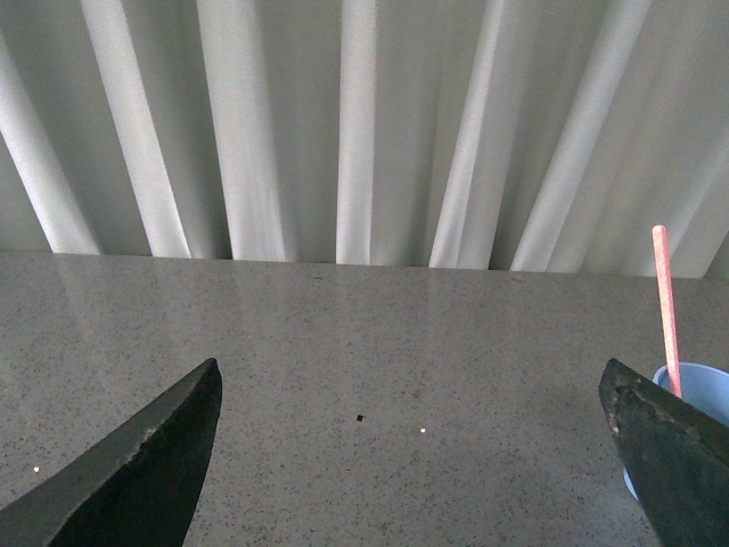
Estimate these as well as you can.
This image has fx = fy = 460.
30 centimeters — is pixel 671,117 closer than that to the camera?
nope
Would pixel 623,203 be farther from the viewpoint than pixel 147,399?
yep
How far into the scene is pixel 524,300, counting from the camera? Tell me briefly.
Maybe 60.4 centimeters.
Along the viewing direction, how far away is pixel 101,527? Tell me briefly.
About 6.2 centimeters.
From this vantage point, how far off is pixel 26,424? Tell me briefly.
About 40.9 centimeters from the camera.
